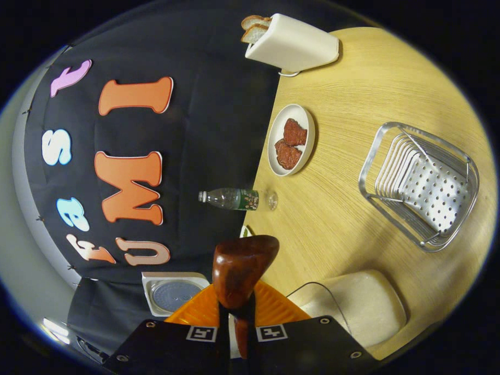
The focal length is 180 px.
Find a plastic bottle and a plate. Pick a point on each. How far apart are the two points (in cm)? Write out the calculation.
Plastic bottle: pixel (227, 198), depth: about 43.6 cm
Plate: pixel (292, 111), depth: about 36.8 cm
Gap in the image plane: about 29.7 cm
Depth gap = 43.6 - 36.8 = 6.8 cm
Distance = sqrt(gap in the image plane^2 + depth gap^2) = sqrt(29.7^2 + 6.8^2) = 30.5 cm
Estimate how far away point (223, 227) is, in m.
0.82
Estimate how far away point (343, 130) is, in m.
0.24
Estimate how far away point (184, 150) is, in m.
0.58
